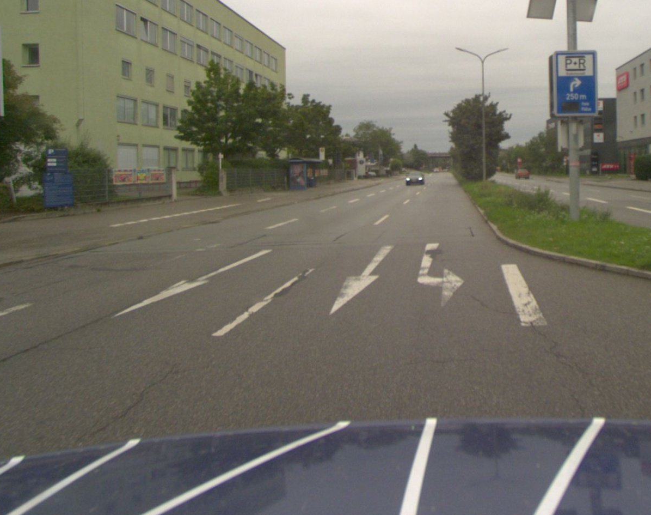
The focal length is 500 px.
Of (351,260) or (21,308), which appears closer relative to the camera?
(21,308)

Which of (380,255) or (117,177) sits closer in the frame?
(380,255)

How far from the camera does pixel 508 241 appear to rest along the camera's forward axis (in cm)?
978

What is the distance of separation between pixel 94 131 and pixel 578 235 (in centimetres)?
3400

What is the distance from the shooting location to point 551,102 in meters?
10.2

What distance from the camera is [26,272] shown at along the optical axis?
11335 mm

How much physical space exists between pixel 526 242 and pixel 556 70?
4095 mm

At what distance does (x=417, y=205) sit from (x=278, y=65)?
52.8m

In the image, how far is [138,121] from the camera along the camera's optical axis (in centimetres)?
3991

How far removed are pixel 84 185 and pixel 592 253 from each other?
733 inches

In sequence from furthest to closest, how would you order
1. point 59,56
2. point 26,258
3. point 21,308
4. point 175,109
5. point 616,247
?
1. point 175,109
2. point 59,56
3. point 26,258
4. point 21,308
5. point 616,247

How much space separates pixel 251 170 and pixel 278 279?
27906 mm

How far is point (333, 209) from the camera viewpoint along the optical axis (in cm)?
2287

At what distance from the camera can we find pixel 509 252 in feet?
29.1

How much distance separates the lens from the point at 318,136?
46351mm

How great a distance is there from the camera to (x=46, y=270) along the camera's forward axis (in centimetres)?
1140

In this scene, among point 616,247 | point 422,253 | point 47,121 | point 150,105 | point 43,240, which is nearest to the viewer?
point 616,247

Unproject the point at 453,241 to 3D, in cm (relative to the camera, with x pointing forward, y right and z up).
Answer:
(1069, 289, 33)

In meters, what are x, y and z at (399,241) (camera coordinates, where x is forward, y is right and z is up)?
(11.69, 1.82, 0.38)

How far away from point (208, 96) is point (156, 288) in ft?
85.7

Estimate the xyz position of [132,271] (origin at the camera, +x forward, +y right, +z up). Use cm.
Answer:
(1049, -341, -15)

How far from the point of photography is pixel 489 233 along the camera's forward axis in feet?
37.6

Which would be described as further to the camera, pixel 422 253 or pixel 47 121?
pixel 47 121
